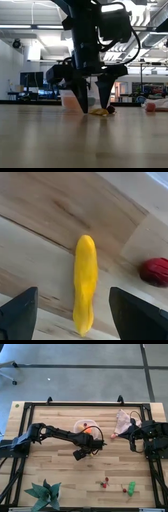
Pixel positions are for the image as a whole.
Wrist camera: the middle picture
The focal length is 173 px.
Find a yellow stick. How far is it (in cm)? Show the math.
Pixel: (85, 282)
Edge pixels: (74, 285), (96, 286)
Size in pixels = sqrt((96 - 74)^2 + (286 - 285)^2) = 22 px
Physical size: about 1.4 cm
Distance = focal length * physical size / size in pixels = 173 * 1.4 / 22 = 11.0 cm
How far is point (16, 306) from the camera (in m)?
0.076
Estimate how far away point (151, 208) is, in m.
0.103
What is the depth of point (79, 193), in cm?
9.4
